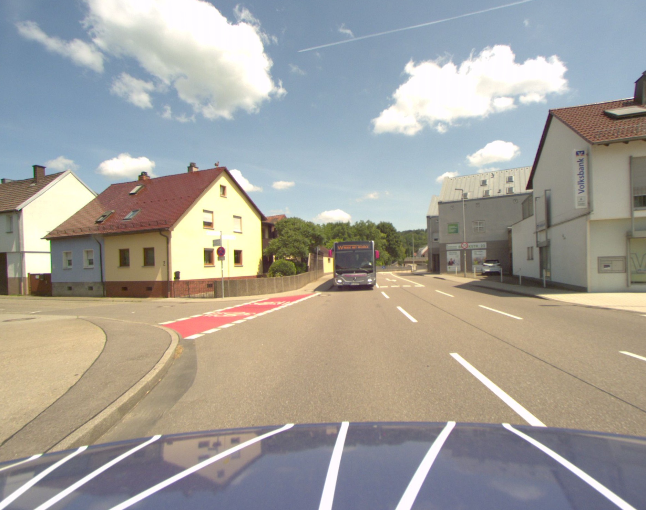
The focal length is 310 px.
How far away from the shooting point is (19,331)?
9.13 metres

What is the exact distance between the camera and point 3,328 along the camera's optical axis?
9782 millimetres

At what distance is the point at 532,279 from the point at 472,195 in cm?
1658

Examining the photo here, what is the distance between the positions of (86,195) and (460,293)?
108 ft

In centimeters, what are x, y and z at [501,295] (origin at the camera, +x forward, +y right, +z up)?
(1496, 892, -203)

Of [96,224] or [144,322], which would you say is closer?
[144,322]

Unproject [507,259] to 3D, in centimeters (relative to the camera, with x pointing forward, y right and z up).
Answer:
(3228, 1986, -55)

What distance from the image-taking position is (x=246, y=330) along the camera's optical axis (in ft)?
28.4

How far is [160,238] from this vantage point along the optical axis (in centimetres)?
2051

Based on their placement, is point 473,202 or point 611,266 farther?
point 473,202

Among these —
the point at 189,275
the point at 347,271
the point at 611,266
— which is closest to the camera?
the point at 611,266

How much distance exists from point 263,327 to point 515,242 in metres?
24.8

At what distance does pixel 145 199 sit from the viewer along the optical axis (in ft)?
79.8

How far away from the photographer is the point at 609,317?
8284 millimetres

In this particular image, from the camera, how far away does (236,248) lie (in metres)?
25.3

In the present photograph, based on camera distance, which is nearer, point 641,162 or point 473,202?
point 641,162

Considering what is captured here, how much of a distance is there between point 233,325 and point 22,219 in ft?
89.9

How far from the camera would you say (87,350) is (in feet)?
21.2

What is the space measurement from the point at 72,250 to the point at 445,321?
2652 cm

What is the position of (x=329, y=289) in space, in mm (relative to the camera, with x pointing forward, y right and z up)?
(20394, 515, -2261)

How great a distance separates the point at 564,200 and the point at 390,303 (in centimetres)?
1063

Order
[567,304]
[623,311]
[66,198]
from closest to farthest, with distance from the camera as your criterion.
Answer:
1. [623,311]
2. [567,304]
3. [66,198]

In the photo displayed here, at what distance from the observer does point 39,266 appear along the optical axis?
27.3 metres
